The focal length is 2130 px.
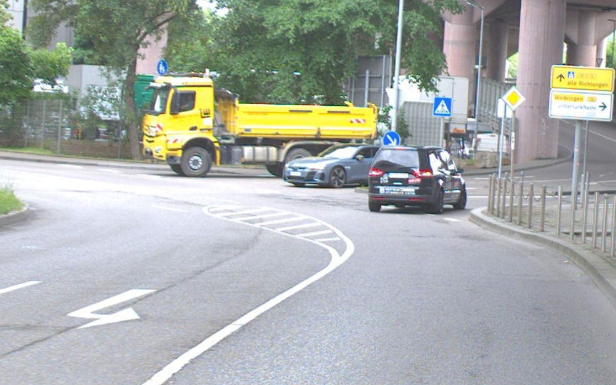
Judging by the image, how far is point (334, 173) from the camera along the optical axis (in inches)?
2673

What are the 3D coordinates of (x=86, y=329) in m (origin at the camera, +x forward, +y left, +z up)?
(17.50, 1.81, -1.12)

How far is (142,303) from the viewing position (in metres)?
20.7

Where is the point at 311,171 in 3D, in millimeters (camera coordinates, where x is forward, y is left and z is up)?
(68178, -129, 689)

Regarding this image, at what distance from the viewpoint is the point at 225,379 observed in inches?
550

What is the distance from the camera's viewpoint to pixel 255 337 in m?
17.2

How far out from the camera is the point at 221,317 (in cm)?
1925

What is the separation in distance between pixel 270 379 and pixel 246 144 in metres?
59.7

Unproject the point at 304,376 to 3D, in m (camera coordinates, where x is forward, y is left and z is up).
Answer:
(14.31, 0.02, -1.22)

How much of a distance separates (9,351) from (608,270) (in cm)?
1550

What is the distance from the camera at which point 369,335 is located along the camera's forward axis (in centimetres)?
1772

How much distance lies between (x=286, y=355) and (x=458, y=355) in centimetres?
135

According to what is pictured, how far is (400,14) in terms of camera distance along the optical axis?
7989 cm

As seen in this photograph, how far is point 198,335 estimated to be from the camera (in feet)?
56.3

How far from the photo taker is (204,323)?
18414 mm
